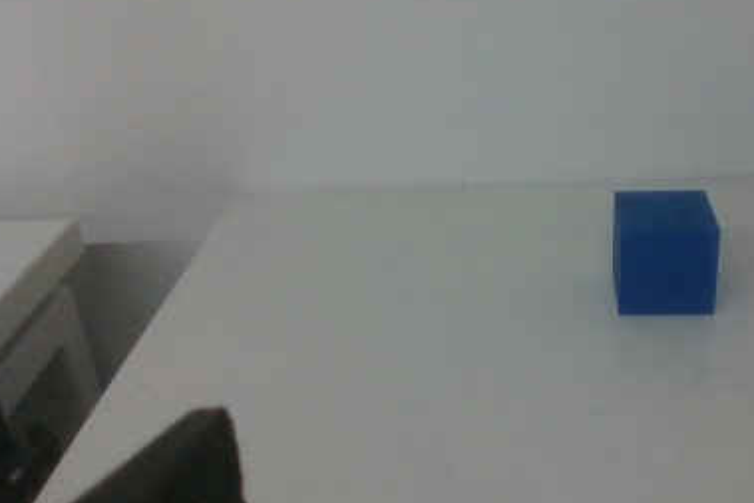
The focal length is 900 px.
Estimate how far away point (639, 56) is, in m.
0.60
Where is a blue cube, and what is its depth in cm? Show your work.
Pixel: (667, 249)
Edge pixels: (666, 191), (666, 315)
Span in the image = 315 − 191 = 124 px
Actual span ≈ 6.9 cm
Distance = focal length × actual span ÷ span in the image = 900 × 6.9 ÷ 124 = 50.1 cm
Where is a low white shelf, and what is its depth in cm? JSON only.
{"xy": [8, 269], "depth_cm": 57.9}
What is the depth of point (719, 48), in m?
0.60
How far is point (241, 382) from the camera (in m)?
0.45
